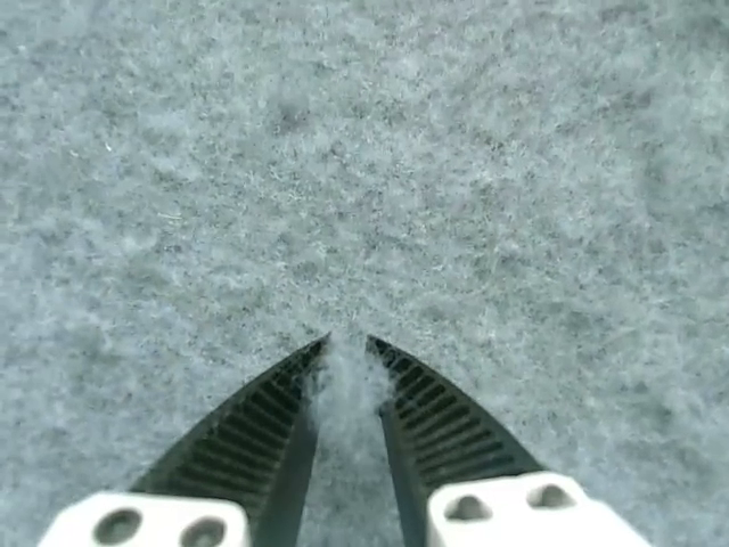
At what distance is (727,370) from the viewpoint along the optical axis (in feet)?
0.45

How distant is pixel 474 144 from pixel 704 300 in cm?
7.5

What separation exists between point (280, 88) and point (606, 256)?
10.2cm

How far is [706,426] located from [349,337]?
0.321 ft

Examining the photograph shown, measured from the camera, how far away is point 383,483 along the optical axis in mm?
135

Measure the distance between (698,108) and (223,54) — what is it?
135 millimetres

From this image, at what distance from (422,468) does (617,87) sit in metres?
0.12

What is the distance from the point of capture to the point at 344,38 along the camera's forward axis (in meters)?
0.15

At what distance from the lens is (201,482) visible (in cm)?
8.4

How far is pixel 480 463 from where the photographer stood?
0.292 ft

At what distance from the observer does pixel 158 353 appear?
0.460 feet

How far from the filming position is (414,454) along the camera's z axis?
0.09 metres

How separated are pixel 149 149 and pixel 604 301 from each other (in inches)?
5.24

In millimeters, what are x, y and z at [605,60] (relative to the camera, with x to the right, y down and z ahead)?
(68, -60, 146)

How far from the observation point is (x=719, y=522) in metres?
0.13

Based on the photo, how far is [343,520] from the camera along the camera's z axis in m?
0.13

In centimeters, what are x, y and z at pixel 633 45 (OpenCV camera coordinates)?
(7.6, -6.4, 14.6)

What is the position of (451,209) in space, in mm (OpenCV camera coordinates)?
(24, -18, 143)
